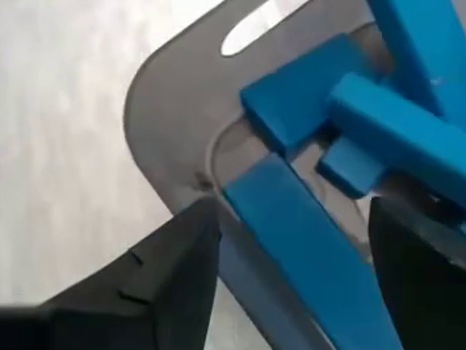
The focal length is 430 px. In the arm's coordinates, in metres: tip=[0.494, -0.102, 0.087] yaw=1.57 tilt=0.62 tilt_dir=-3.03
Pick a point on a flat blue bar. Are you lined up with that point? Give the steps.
Flat blue bar: pixel (289, 228)
Going straight down, the gripper lands at: (294, 229)
Error right in the picture: about -0.002 m
Error up in the picture: about 0.001 m
Picture right, in the arm's axes = (cos(yaw), sin(yaw)) = (cos(1.57), sin(1.57)) = (0.001, 1.000)
Picture up, in the arm's axes = (-sin(yaw), cos(yaw)) = (-1.000, 0.001)
Move = error right * picture right + error up * picture up = -0.002 * (0.001, 1.000) + 0.001 * (-1.000, 0.001) = (-0.001, -0.002) m
Goal = tip + move = (0.494, -0.102) + (-0.001, -0.002) = (0.493, -0.104) m
Length of the move = sqrt((-0.001)^2 + (-0.002)^2) = 0.002 m
Lined up (within 0.02 m)? 0.002 < 0.02, so yes
